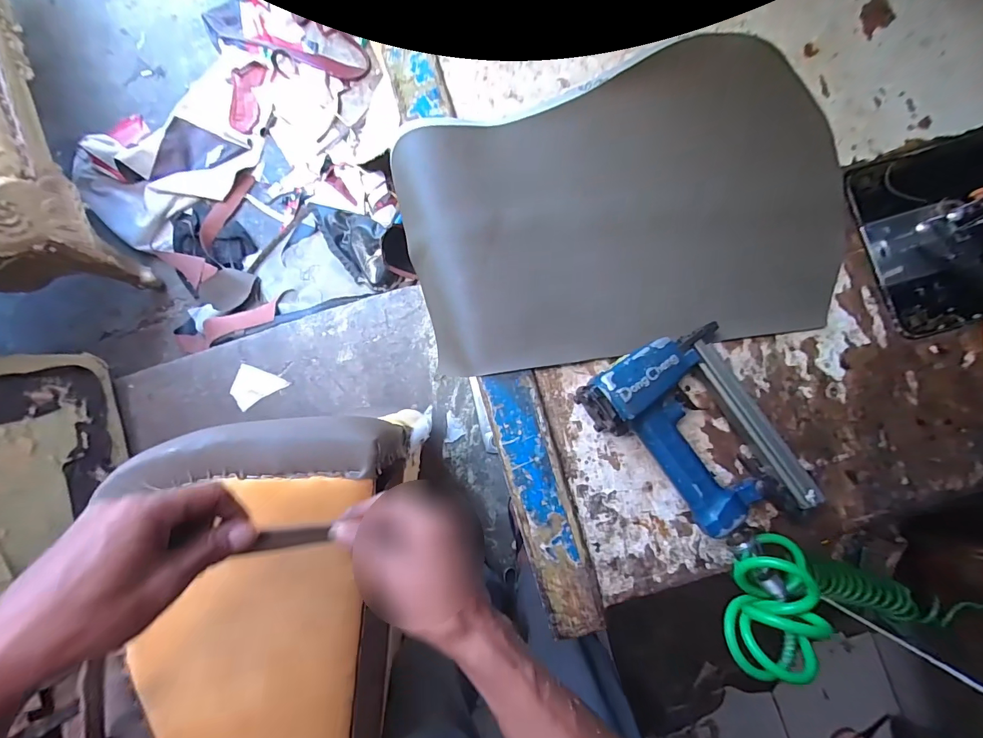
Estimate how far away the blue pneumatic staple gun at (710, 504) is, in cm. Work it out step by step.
Endpoints: (638, 349), (745, 524)
Physical size: about 18.3 cm
Size in pixels = sqrt((745 - 638)^2 + (524 - 349)^2) = 205 px
Focal length: about 420 px
Depth = focal length * physical size / size in pixels = 420 * 18.3 / 205 = 37.5 cm
